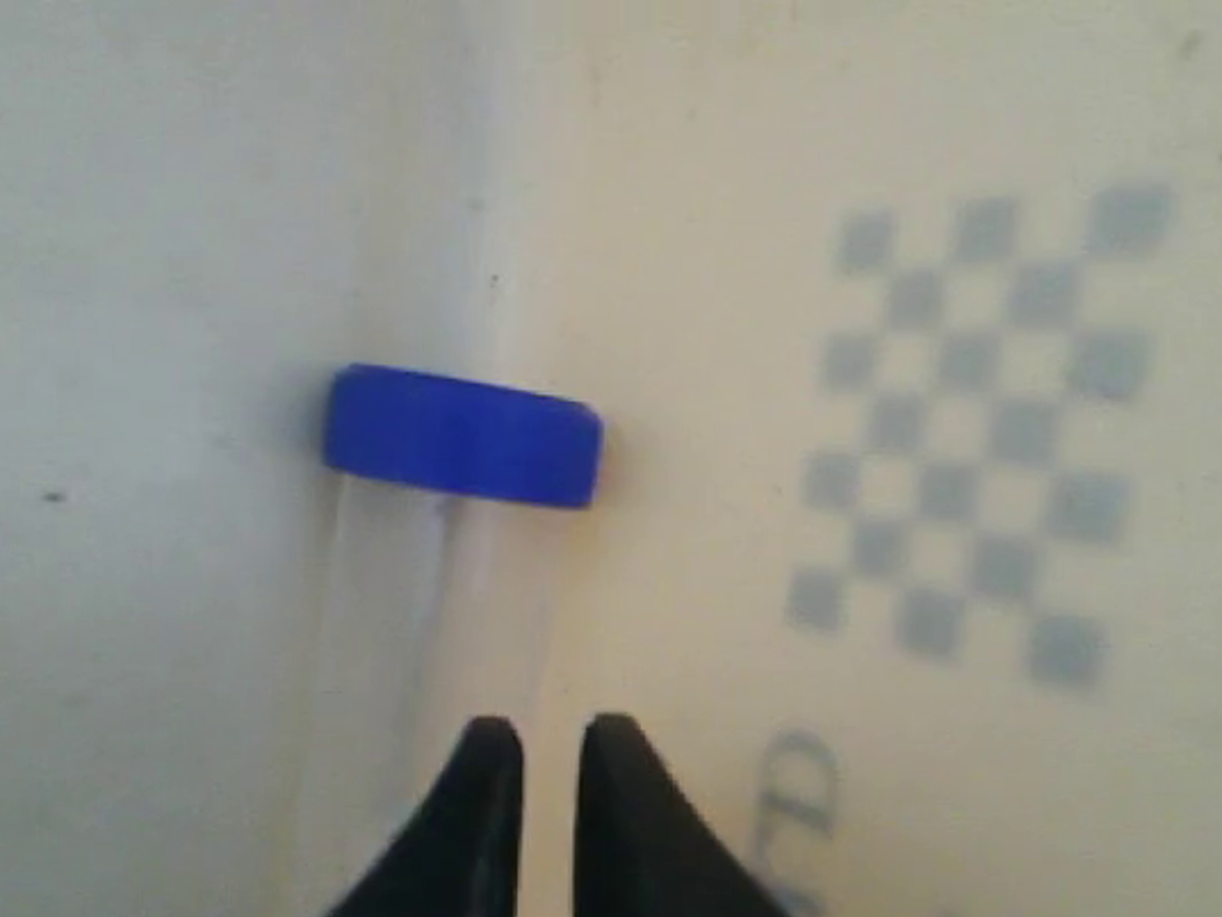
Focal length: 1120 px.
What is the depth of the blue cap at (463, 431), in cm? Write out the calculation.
Physical span ≈ 1.4 cm
Edge pixels: (453, 491), (472, 381)
Span in the image = √((472 − 453)² + (491 − 381)²) = 112 px
Depth = focal length × physical span / span in the image = 1120 × 1.4 / 112 = 14.0 cm
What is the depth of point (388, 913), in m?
0.079
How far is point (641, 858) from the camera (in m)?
0.087
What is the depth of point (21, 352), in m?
0.133
